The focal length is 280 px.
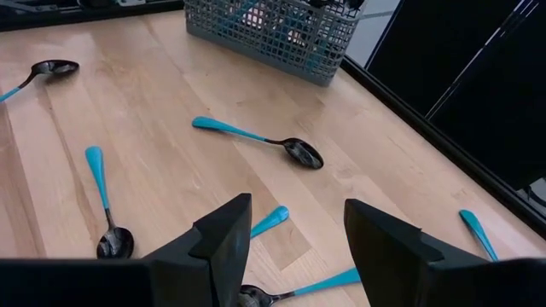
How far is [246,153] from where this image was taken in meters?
0.390

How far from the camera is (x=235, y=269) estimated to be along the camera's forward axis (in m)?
0.079

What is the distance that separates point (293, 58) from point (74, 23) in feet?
1.333

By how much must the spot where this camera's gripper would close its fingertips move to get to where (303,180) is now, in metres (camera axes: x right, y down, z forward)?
(0.028, 0.016, 0.269)

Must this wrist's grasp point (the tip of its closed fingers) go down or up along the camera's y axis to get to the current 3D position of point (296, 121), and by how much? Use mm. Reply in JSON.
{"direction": "up", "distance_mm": 73}

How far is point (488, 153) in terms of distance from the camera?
132.3 centimetres

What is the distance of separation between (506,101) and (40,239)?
1538mm

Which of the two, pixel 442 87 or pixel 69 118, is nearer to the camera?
pixel 69 118

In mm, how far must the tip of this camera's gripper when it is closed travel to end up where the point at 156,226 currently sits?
248

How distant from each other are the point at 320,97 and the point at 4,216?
0.449 metres

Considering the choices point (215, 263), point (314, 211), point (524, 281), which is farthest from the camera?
point (314, 211)

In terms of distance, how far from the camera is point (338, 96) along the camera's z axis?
507 mm

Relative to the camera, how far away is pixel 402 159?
0.437m

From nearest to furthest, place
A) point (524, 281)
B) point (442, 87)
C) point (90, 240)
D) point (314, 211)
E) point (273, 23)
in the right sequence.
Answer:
point (524, 281) → point (90, 240) → point (314, 211) → point (273, 23) → point (442, 87)

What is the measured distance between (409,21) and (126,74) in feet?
4.686

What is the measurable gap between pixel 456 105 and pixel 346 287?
4.353 feet

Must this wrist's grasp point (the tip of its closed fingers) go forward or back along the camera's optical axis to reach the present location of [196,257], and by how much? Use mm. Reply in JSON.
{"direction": "back", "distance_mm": 51}

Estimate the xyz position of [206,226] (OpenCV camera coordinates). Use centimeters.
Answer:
(-1.9, 1.9, 7.5)

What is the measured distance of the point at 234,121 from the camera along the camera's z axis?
0.423 m

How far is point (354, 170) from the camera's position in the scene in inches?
15.95

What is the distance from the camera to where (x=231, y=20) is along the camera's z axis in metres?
0.496

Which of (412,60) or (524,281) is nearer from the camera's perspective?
(524,281)

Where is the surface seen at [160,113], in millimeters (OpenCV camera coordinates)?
(-168, -61, 406)

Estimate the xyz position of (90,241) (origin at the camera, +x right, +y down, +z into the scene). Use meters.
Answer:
(-0.190, 0.089, 0.282)

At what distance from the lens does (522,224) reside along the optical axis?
1.306 feet

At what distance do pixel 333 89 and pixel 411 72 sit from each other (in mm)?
1151

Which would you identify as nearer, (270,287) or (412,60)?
(270,287)
